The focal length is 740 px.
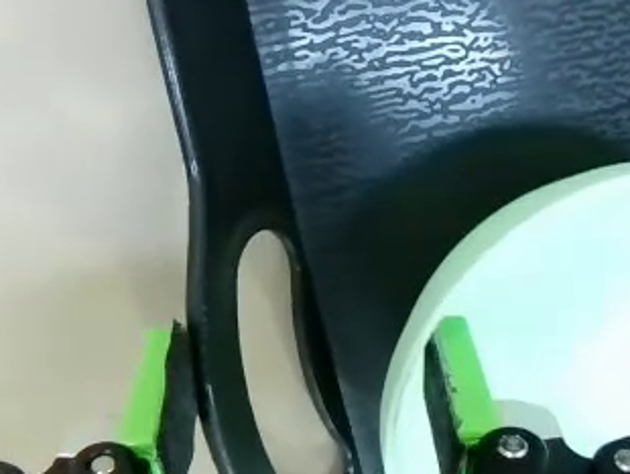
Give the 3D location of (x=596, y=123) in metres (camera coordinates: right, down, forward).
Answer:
(0.073, -0.029, 0.181)

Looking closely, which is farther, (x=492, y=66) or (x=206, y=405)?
(x=492, y=66)

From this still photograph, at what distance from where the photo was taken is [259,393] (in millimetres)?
193

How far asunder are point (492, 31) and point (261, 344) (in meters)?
0.098

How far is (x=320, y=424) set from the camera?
20.0cm

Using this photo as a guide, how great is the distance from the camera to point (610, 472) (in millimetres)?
97

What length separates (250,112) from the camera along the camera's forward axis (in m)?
0.168

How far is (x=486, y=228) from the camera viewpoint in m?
0.172

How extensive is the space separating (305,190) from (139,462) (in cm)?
8.7

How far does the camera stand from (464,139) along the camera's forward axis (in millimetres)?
179

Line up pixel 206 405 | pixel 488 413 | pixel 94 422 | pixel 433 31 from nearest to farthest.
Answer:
pixel 488 413 → pixel 206 405 → pixel 433 31 → pixel 94 422

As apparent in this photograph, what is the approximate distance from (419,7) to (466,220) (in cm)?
5.5

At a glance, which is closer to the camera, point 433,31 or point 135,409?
point 135,409

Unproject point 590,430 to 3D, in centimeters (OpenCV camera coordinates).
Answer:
(7.3, 5.4, 18.7)

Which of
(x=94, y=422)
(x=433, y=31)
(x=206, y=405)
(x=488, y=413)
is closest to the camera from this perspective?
(x=488, y=413)

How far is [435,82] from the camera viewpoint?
17.4 cm

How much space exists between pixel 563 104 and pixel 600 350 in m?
0.065

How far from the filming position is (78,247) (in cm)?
18.3

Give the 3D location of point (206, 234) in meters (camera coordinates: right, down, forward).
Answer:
(-0.023, 0.000, 0.154)

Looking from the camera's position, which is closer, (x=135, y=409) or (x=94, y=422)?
(x=135, y=409)

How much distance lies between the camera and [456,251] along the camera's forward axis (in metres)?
0.179

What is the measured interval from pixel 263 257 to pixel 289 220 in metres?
0.011

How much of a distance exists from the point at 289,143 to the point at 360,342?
5.6cm
